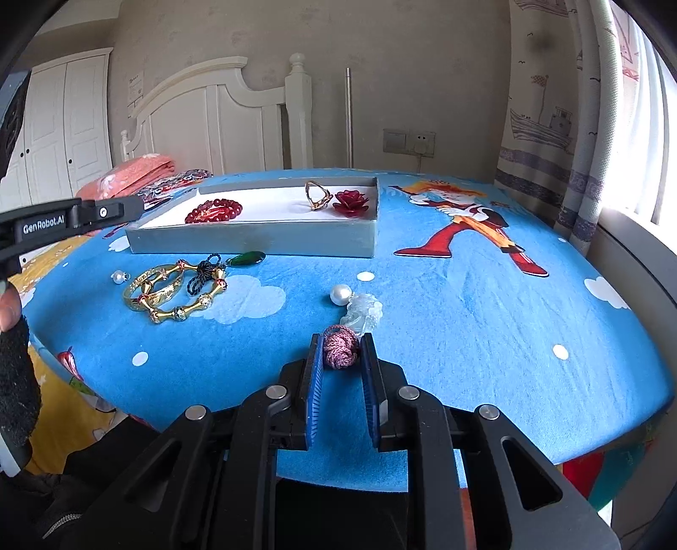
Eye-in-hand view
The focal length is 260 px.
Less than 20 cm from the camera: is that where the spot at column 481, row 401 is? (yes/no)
Yes.
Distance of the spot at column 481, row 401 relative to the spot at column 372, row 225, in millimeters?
Approx. 143 mm.
